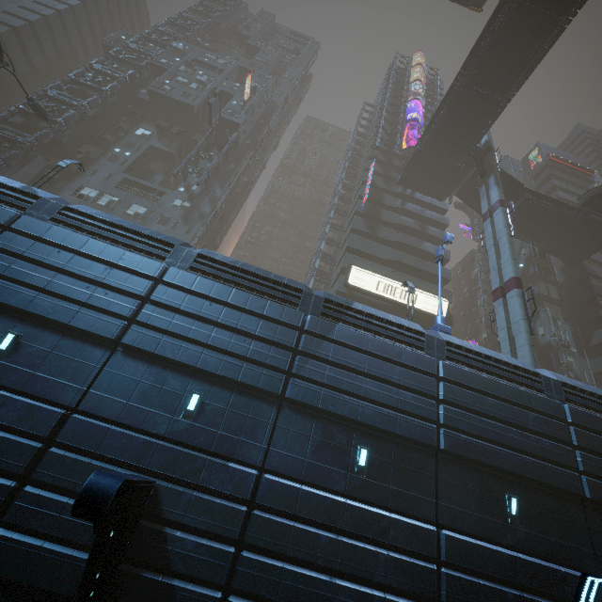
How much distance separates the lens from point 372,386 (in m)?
11.5

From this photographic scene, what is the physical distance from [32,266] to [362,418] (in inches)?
516

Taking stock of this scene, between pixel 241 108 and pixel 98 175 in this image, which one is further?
pixel 241 108

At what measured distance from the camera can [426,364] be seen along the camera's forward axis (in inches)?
496

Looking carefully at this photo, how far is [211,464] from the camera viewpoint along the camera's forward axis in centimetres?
905

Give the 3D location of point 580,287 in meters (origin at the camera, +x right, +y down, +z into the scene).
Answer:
(33.93, -1.65, 36.50)

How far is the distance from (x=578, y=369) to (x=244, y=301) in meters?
34.9

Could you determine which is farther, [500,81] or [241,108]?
[241,108]

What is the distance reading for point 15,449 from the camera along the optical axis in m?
8.20

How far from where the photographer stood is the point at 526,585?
30.6ft

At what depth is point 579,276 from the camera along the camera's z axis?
1441 inches

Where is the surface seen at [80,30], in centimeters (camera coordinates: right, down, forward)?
(-3801, -4661, 5188)

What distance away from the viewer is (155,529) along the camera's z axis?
8.02 metres

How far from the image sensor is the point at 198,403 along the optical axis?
9.98 meters

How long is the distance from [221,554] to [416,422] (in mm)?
7493

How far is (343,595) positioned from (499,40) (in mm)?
38184

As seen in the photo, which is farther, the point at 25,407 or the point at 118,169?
the point at 118,169

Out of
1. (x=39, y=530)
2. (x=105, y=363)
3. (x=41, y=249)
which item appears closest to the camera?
(x=39, y=530)

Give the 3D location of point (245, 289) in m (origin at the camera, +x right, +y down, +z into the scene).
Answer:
(-2.42, -0.51, 13.02)

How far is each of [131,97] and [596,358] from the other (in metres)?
62.2

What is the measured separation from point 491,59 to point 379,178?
15.3 meters

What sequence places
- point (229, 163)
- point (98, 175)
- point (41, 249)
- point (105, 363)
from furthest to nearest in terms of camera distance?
point (229, 163)
point (98, 175)
point (41, 249)
point (105, 363)

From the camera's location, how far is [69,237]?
38.8 feet
